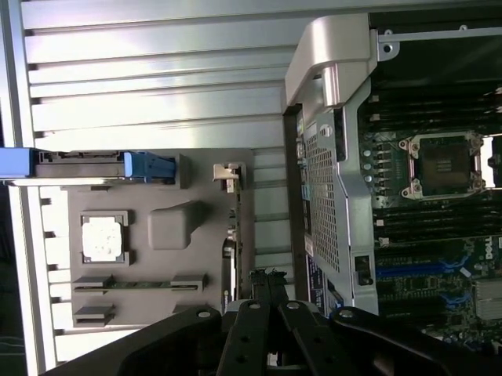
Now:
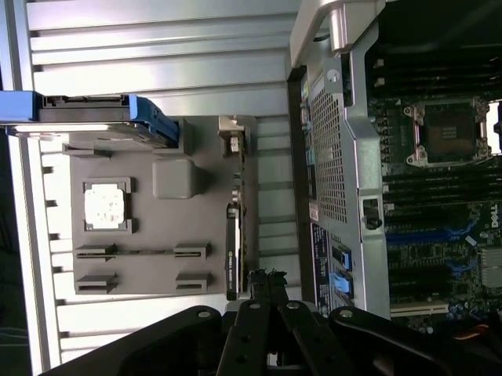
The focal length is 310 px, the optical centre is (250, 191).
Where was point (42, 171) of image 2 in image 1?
[40, 202]
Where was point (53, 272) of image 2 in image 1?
[51, 303]
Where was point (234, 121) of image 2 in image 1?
[229, 170]
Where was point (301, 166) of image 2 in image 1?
[297, 199]
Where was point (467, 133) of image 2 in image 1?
[462, 166]
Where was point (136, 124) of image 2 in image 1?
[131, 178]
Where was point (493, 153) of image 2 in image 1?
[487, 186]
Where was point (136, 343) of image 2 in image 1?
on the gripper
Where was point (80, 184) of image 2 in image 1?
[78, 217]
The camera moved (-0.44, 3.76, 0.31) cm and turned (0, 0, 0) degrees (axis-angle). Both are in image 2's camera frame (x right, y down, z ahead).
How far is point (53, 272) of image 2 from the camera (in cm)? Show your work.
Same point in image 1: (51, 303)
Lens distortion: small
Without the rotation = (51, 303) rotated by (0, 0, 0) degrees = (51, 303)
Disparity in y = 303 − 272 = 31 px
Pixels from centre = 303 − 191 = 112 px
Depth = (focal length × move down − pixels from centre × move ahead) ÷ disparity = (310 × 3.76 − 112 × 0.31) ÷ 31 = (1165.6 − 34.72) ÷ 31 = 1130.88 ÷ 31 = 36.5 cm
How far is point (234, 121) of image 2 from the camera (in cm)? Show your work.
Same point in image 1: (229, 170)
Lens distortion: small
Without the rotation = (229, 170) rotated by (0, 0, 0) degrees = (229, 170)
Disparity in y = 170 − 121 = 49 px
Pixels from centre = 170 − 191 = -21 px
Depth = (focal length × move down − pixels from centre × move ahead) ÷ disparity = (310 × 3.76 − (-21) × 0.31) ÷ 49 = (1165.6 − (-6.51)) ÷ 49 = 1172.11 ÷ 49 = 23.9 cm
